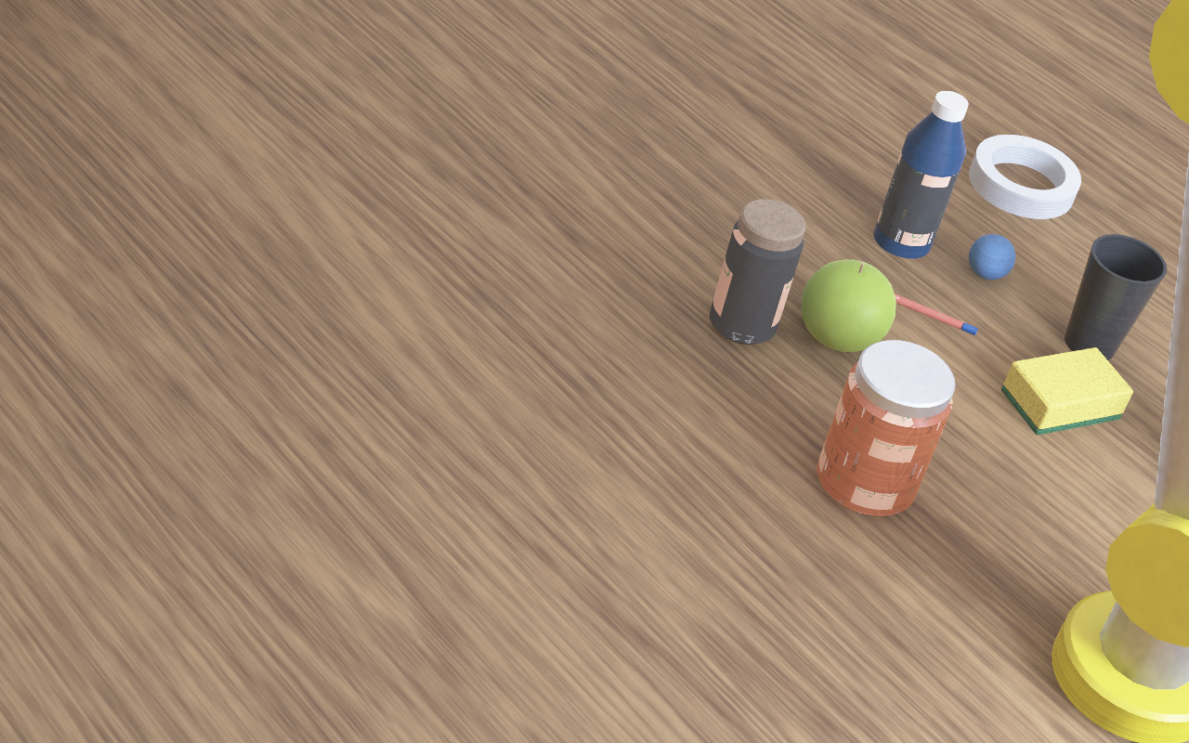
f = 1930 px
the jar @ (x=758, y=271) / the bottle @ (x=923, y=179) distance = 0.2 meters
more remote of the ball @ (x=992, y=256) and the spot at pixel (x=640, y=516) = the ball @ (x=992, y=256)
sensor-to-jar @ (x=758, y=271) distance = 1.6 meters
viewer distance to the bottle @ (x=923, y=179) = 1.7 meters
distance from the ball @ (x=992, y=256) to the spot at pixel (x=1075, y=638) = 0.5 meters
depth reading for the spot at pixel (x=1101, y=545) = 1.6 meters
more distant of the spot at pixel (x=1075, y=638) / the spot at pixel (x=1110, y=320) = the spot at pixel (x=1110, y=320)
